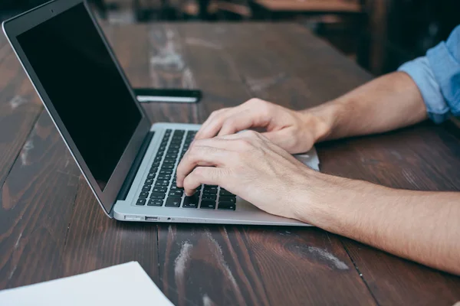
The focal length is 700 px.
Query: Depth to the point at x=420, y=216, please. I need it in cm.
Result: Approximately 78.4 centimetres.
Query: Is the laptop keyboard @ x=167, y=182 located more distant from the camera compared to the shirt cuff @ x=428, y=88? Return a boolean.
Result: False
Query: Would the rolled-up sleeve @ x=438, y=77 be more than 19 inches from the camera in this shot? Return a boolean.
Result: True
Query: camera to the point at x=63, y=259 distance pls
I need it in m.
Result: About 0.769 metres from the camera.
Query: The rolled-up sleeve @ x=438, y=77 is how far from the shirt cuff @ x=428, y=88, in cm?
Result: 2.3 centimetres
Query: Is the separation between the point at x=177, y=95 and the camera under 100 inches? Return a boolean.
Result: True
